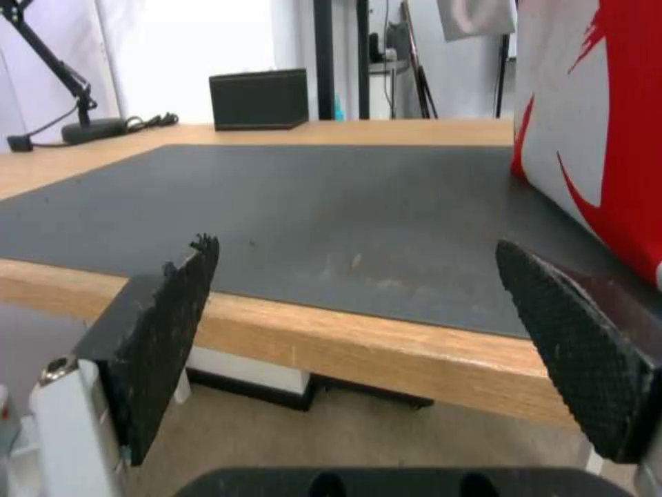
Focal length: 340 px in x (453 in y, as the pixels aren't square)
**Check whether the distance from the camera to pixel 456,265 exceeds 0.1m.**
yep

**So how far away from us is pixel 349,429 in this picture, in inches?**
Pixel 349,429 sits about 44.4in away.

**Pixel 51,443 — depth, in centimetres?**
Its depth is about 6.1cm.

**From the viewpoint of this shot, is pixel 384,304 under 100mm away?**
nope

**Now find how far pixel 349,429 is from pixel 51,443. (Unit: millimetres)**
The distance is about 1158mm.

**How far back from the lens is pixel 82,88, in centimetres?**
It's about 84.9cm away.

